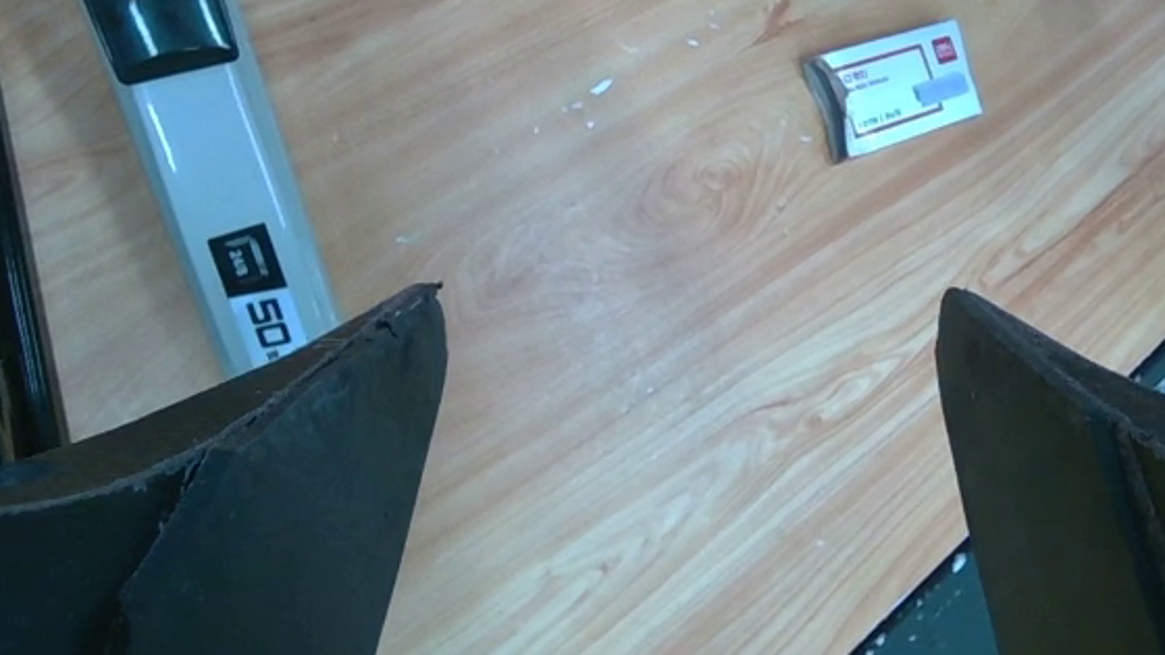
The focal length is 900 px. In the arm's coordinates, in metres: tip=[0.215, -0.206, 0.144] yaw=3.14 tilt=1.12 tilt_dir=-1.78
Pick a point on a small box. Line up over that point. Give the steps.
Small box: pixel (891, 84)
Going straight down, the gripper lands at: (508, 332)
Error right in the picture ≈ 0.135 m
Error up in the picture ≈ 0.094 m
Picture right, in the arm's axes = (cos(yaw), sin(yaw)) = (cos(3.14), sin(3.14)) = (-1.000, 0.002)
Picture up, in the arm's axes = (-sin(yaw), cos(yaw)) = (-0.002, -1.000)
Move = error right × picture right + error up × picture up = 0.135 × (-1.000, 0.002) + 0.094 × (-0.002, -1.000) = (-0.135, -0.094) m
Goal = tip + move = (0.215, -0.206) + (-0.135, -0.094) = (0.080, -0.300) m
Length of the move = √((-0.135)² + (-0.094)²) = 0.165 m
Already lined up (within 0.02 m)? 0.165 ≥ 0.02, so no
